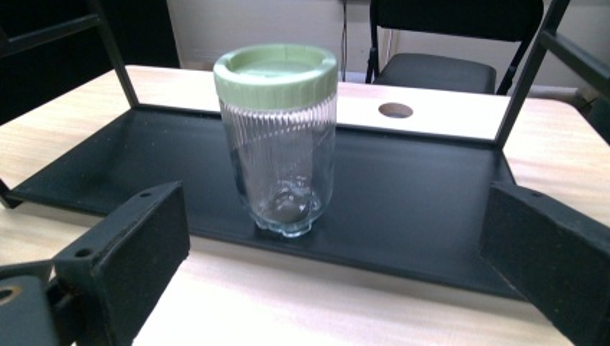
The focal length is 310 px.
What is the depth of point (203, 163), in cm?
34.6
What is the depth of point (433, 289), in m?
0.237
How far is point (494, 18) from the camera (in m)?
0.834
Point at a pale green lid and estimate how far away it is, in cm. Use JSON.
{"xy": [255, 68], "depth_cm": 21.3}
